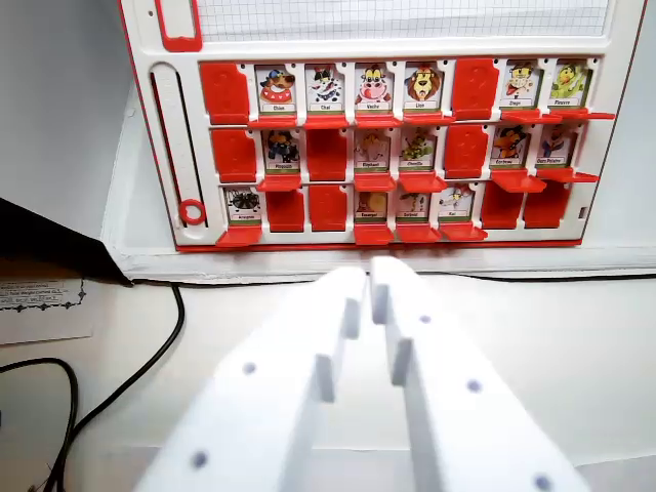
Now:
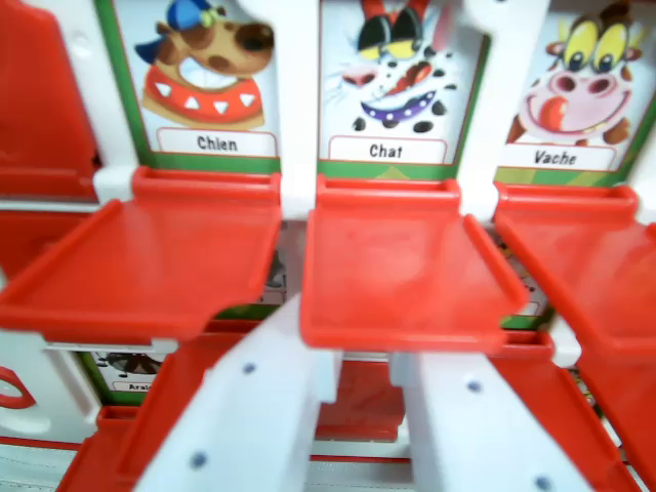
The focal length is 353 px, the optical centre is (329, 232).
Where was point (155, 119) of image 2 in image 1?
[262, 102]
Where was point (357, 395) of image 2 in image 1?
[327, 203]
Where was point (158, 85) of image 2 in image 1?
[264, 92]
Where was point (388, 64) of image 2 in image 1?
[323, 83]
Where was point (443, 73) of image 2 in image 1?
[336, 84]
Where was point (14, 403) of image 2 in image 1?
[195, 221]
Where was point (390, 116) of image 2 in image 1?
[325, 97]
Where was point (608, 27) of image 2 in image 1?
[374, 70]
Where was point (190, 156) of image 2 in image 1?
[271, 112]
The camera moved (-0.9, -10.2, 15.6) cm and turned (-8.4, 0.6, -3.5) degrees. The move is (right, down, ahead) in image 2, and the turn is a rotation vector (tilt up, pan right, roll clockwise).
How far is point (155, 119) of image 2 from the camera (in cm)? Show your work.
Same point in image 1: (262, 102)
Lens distortion: small
Corrected for the turn = (262, 102) rotated by (8.4, -0.6, 3.5) degrees = (264, 35)
Shift in x = 264 - 155 = 109 px
Pixels from centre = 264 - 329 = -65 px
Depth = (focal length · move right - pixels from centre · move ahead) / shift = (353 · (-0.9) - (-65) · 15.6) / 109 = (-317.7 - (-1014)) / 109 = 696.3 / 109 = 6.4 cm
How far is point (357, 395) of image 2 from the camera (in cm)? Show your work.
Same point in image 1: (327, 203)
Lens distortion: small
Corrected for the turn = (327, 203) rotated by (8.4, -0.6, 3.5) degrees = (327, 150)
Shift in y = 150 - 395 = -245 px
Pixels from centre = 150 - 232 = -82 px
Depth = (focal length · move down - pixels from centre · move ahead) / shift = (353 · (-10.2) - (-82) · 15.6) / (-245) = (-3600.6 - (-1279.2)) / (-245) = -2321.4 / (-245) = 9.5 cm
